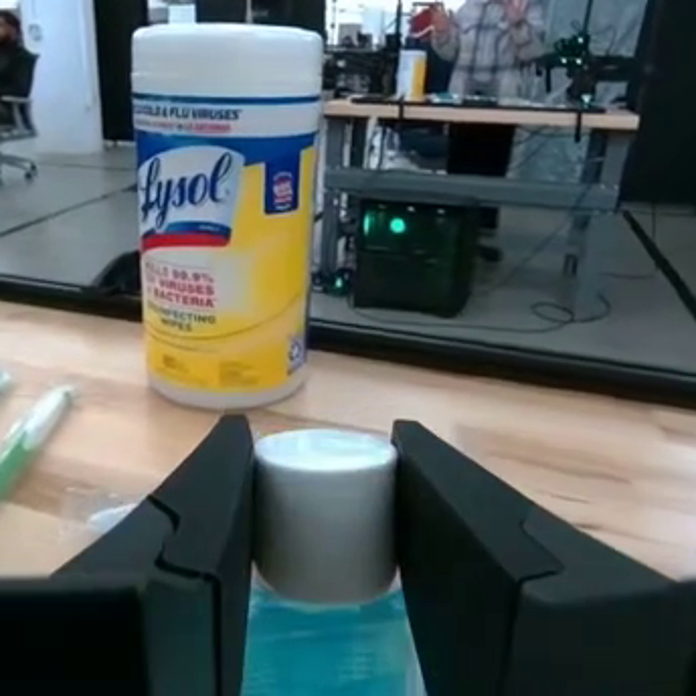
Judging from the image, the white Lysol wipes canister near column 225, row 75 is about 208mm long.
From the viewpoint of this photo, the white Lysol wipes canister near column 225, row 75 is 324mm away.
Measured across, the white Lysol wipes canister near column 225, row 75 comes to 96mm.
